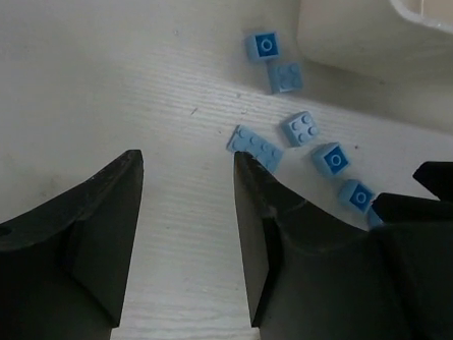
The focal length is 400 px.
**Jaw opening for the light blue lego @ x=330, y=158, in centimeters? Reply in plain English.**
The estimated width of the light blue lego @ x=330, y=158 is 1.9 centimeters.

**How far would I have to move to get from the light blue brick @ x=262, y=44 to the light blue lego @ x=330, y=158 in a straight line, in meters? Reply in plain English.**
A string stretched from the light blue brick @ x=262, y=44 to the light blue lego @ x=330, y=158 would measure 0.078 meters.

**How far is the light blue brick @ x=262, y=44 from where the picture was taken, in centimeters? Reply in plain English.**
The light blue brick @ x=262, y=44 sits 22.9 centimeters from the camera.

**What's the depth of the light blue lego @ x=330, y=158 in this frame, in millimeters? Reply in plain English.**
The distance from the camera to the light blue lego @ x=330, y=158 is 236 millimeters.

